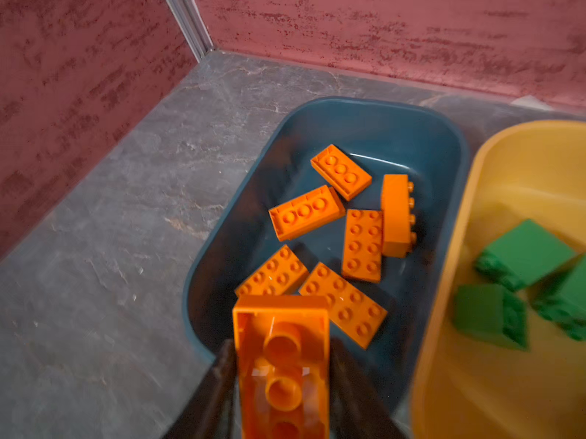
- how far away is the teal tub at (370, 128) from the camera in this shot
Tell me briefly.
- The depth of the teal tub at (370, 128) is 0.256 metres.
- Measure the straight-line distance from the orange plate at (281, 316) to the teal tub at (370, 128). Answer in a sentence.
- Measured point to point, the orange plate at (281, 316) and the teal tub at (370, 128) are 0.227 metres apart.
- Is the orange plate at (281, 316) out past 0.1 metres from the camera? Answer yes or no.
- No
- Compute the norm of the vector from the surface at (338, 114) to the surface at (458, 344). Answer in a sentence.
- The distance from the surface at (338, 114) to the surface at (458, 344) is 0.214 metres.
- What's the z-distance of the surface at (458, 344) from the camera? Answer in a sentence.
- The photo places the surface at (458, 344) at a depth of 0.195 metres.
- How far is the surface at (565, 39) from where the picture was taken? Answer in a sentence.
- The surface at (565, 39) has a depth from the camera of 0.246 metres.
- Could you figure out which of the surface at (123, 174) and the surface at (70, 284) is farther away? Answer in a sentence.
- Of the surface at (123, 174) and the surface at (70, 284), the one sitting further away is the surface at (123, 174).
